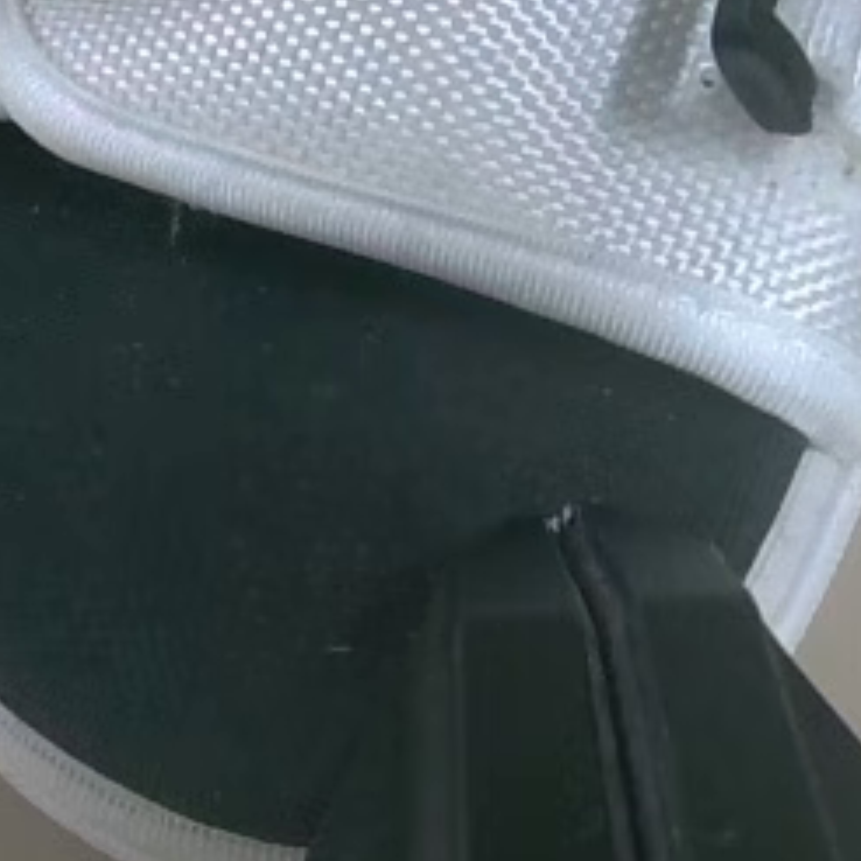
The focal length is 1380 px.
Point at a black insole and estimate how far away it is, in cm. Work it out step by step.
Location: (183, 442)
Endpoints: (172, 807), (369, 261)
Apparent size = √((369 - 172)² + (807 - 261)²) = 580 px
True size ≈ 4.2 cm
Depth = focal length × true size / apparent size = 1380 × 4.2 / 580 = 10.0 cm
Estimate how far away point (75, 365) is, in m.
0.106
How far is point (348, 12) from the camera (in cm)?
9.5
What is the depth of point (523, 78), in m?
0.093
